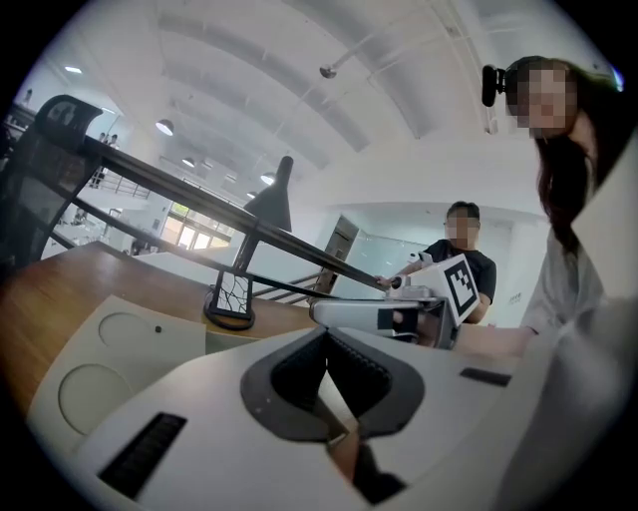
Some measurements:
How much distance separates the camera from the spot at pixel (275, 119)? Roughly is fine. 9 ft.
Which is at less depth: the spot at pixel (398, 154) or the spot at pixel (227, 154)? The spot at pixel (398, 154).
Tell me whether the spot at pixel (226, 235) is closer to the camera than the spot at pixel (267, 136). (yes/no) No.
Give me the depth of the spot at pixel (254, 187). Roughly is fine. 18 ft.
Find the depth of the spot at pixel (319, 132). Roughly is fine. 10 ft.
Please compute the straight-line distance between the spot at pixel (319, 132) and the spot at pixel (227, 154). Roughly is fine. 12 ft.
distance the spot at pixel (267, 136) and the spot at pixel (226, 235)
Roughly is fine. 11 ft.
